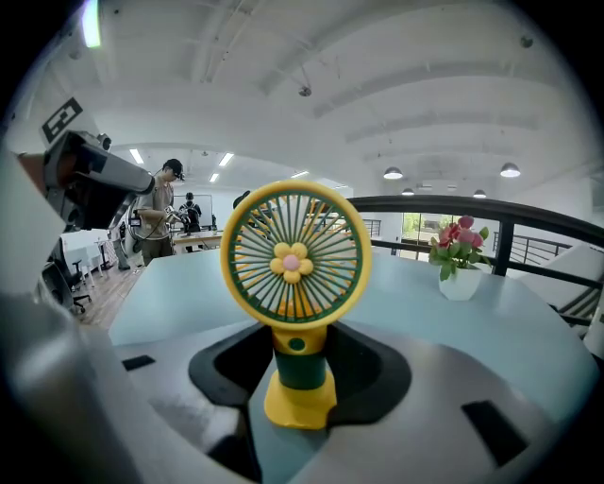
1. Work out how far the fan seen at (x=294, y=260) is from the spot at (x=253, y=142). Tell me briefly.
Around 2.91 m.
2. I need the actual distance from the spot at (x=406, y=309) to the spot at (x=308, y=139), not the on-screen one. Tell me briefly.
Around 3.72 m.
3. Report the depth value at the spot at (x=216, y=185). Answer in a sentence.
I'd estimate 4.72 m.
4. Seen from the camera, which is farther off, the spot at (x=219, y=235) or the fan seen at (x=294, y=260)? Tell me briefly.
The spot at (x=219, y=235), I'd say.
